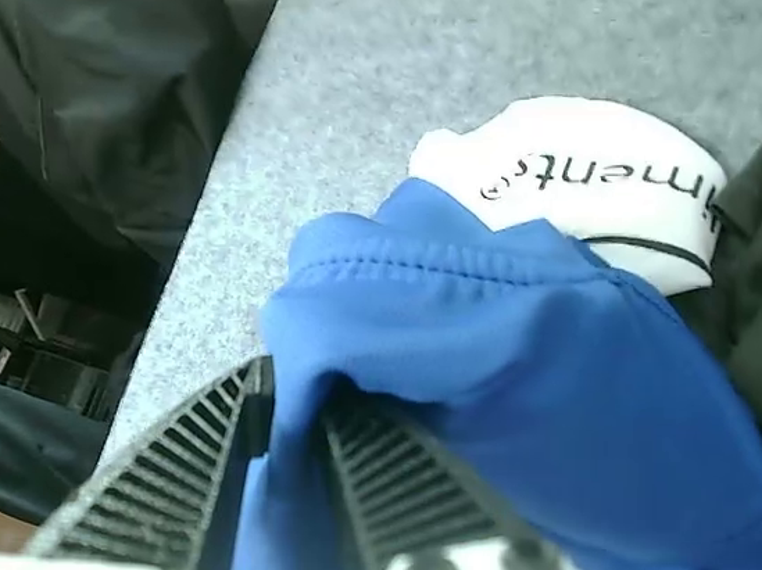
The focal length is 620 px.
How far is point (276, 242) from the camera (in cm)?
38.0
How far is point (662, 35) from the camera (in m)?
0.272
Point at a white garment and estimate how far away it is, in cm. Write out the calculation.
Location: (615, 175)
Endpoints: (469, 133), (718, 227)
Span in pixels = √((718 - 469)² + (227 - 133)²) = 266 px
Real span ≈ 10.8 cm
Distance from the camera = focal length × real span / span in pixels = 620 × 10.8 / 266 = 25.2 cm
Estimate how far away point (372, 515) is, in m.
0.089
